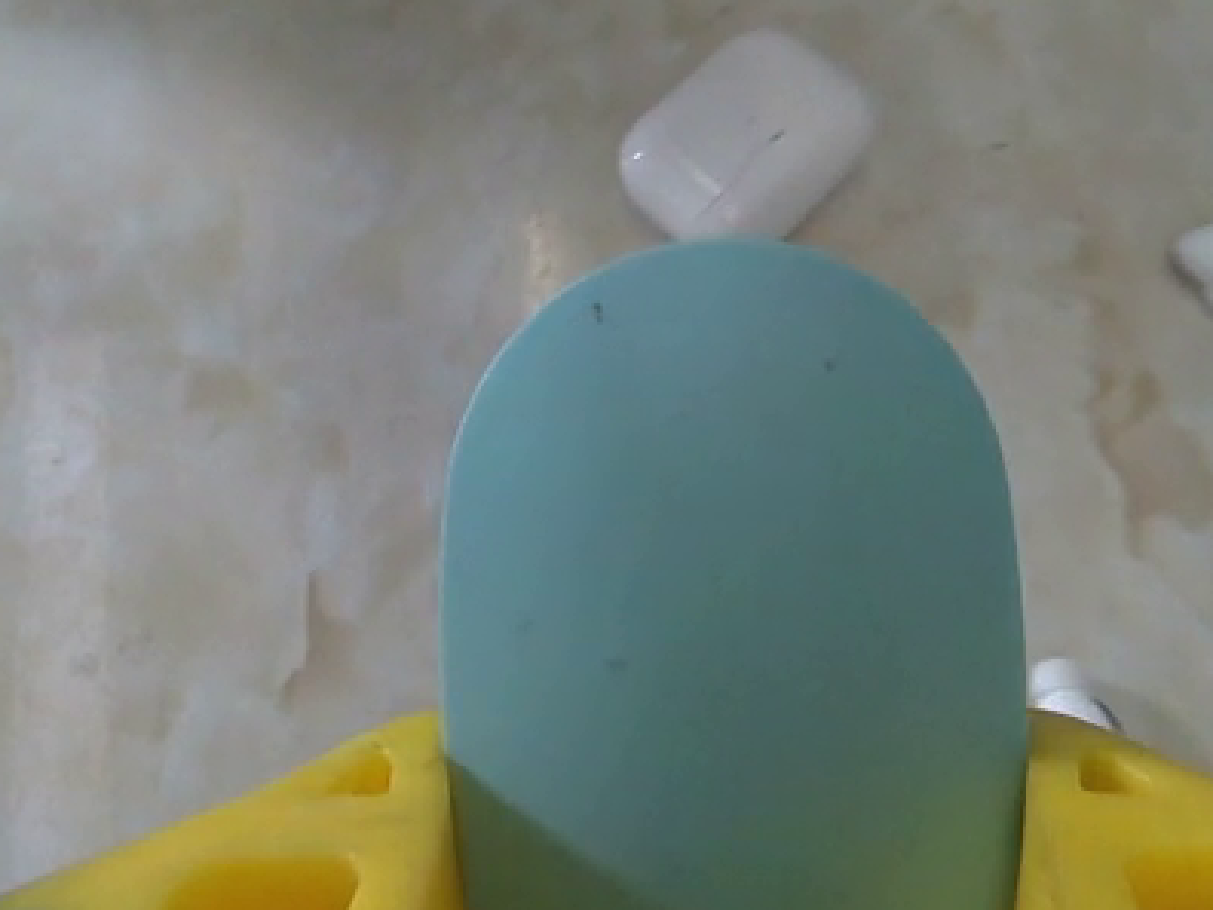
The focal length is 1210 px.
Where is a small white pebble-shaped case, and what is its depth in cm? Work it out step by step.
Pixel: (764, 127)
Edges: (661, 229), (828, 62)
Size in the image = √((828 - 661)² + (229 - 62)²) = 236 px
Actual size ≈ 5.9 cm
Distance = focal length × actual size / size in the image = 1210 × 5.9 / 236 = 30.2 cm
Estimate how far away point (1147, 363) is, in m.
0.29
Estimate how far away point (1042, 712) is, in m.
0.09
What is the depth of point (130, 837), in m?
0.23
